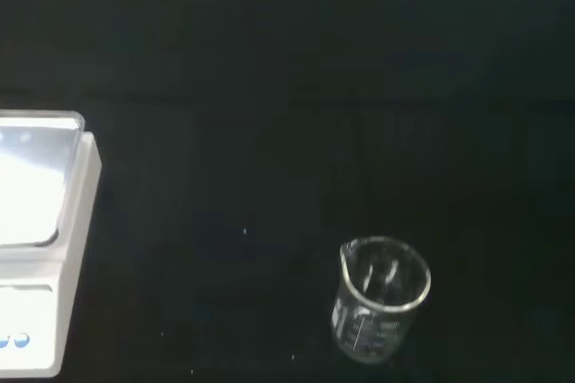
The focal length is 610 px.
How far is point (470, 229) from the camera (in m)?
0.622
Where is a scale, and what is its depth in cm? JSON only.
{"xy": [19, 172], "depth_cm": 55.1}
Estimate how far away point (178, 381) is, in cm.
50.5
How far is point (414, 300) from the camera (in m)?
0.504
